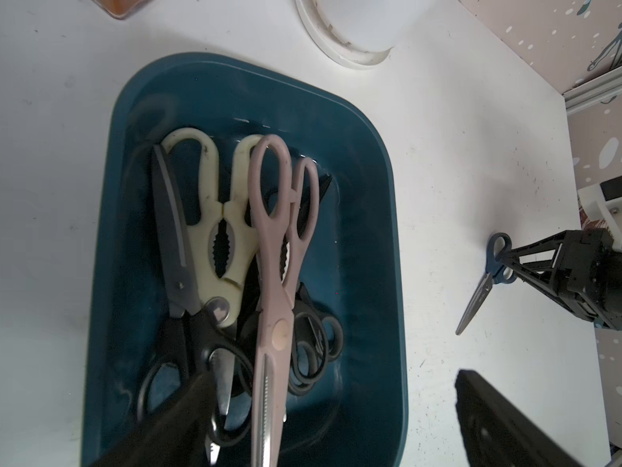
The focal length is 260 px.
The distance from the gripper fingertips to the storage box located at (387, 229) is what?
11.8 cm
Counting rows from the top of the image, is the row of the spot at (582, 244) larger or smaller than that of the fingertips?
smaller
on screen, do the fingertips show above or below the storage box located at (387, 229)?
below
